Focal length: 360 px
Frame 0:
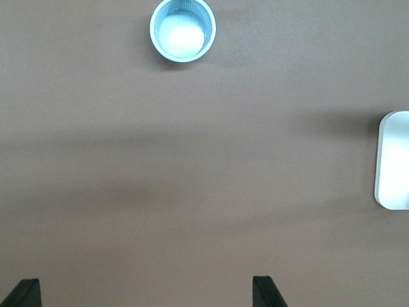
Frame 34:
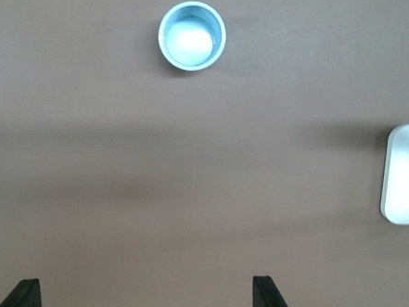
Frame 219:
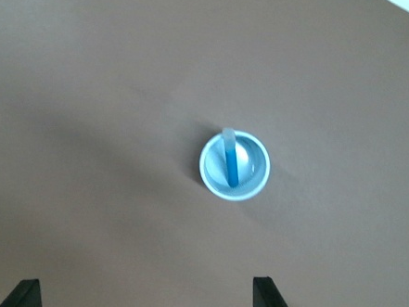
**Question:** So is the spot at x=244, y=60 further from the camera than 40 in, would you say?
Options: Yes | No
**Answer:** No

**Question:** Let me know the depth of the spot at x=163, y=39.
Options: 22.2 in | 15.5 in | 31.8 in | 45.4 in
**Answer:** 22.2 in

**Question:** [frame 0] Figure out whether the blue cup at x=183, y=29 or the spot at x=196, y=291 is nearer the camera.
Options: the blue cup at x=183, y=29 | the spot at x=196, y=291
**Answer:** the blue cup at x=183, y=29

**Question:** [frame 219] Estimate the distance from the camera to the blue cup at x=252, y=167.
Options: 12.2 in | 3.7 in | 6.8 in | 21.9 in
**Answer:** 21.9 in

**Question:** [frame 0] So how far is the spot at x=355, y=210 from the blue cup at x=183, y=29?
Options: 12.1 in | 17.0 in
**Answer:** 17.0 in

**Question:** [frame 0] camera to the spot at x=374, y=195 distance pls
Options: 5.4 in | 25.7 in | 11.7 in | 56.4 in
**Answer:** 25.7 in

